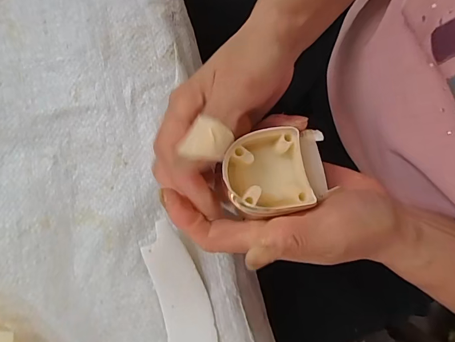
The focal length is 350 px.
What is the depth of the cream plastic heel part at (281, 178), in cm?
20.1
